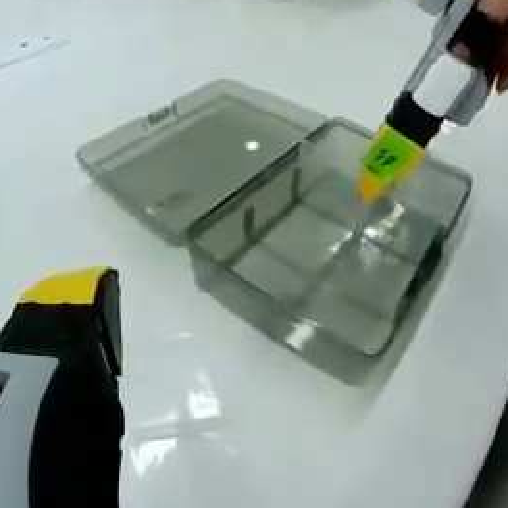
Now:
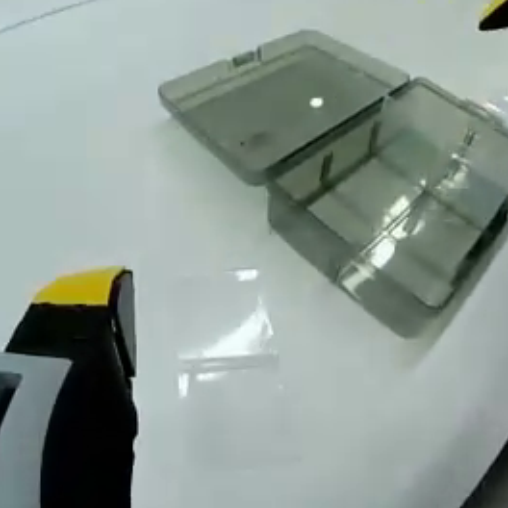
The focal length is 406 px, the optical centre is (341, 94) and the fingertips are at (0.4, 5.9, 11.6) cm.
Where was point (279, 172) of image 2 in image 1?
[200, 231]
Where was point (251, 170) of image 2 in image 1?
[172, 231]
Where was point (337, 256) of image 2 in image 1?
[268, 313]
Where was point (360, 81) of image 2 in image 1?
[279, 127]
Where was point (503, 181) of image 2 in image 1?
[433, 213]
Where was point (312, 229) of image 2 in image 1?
[239, 288]
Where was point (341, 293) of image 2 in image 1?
[278, 347]
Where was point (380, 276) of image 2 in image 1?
[316, 326]
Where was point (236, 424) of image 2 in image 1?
[194, 487]
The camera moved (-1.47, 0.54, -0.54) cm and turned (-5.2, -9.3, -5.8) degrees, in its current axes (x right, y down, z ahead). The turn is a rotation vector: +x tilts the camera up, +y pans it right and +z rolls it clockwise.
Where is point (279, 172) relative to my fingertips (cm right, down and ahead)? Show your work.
Match in image 1: (200, 231)
Lens distortion: too large to triangulate
Estimated depth ≈ 22.1 cm
Right of the camera = (x - centre x) × depth / focal length = (279 - 341) × 22.1 / 406 = -3.4 cm
Down from the camera = (y - centre y) × depth / focal length = (172 - 94) × 22.1 / 406 = 4.2 cm
Offset = (right, down, depth) - fingertips = (-3.4, 4.2, 22.1) - (0.4, 5.9, 11.6) = (-3.8, -1.7, 10.5) cm
Between the fingers? no
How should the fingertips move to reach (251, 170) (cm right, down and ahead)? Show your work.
Match in image 1: (172, 231)
Lens distortion: too large to triangulate
Estimated depth ≈ 21.8 cm
Right of the camera ≈ -5.0 cm
Down from the camera ≈ 4.2 cm
Offset = (right, down, depth) - fingertips = (-5.0, 4.2, 21.8) - (0.4, 5.9, 11.6) = (-5.4, -1.7, 10.2) cm
Between the fingers? no
